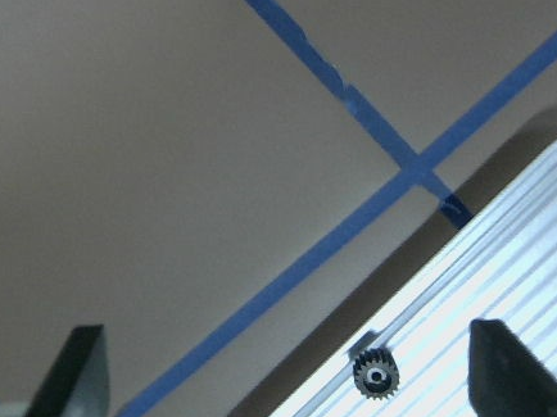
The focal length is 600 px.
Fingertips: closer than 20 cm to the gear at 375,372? yep
